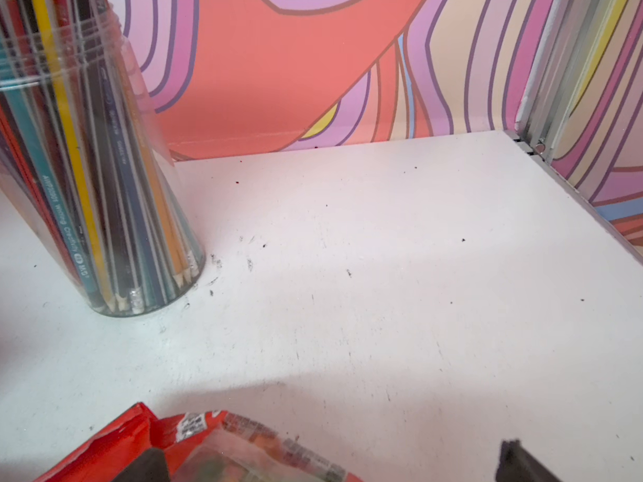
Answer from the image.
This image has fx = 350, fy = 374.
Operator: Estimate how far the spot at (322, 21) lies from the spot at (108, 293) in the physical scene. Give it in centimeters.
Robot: about 30.0 centimeters
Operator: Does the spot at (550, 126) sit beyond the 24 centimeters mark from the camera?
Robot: yes
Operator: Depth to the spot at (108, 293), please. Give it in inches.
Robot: about 8.6 inches
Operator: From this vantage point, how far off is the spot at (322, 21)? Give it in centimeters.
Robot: about 35.8 centimeters
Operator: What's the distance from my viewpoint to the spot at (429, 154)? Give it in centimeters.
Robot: about 36.6 centimeters
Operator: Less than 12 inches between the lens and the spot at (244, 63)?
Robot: no
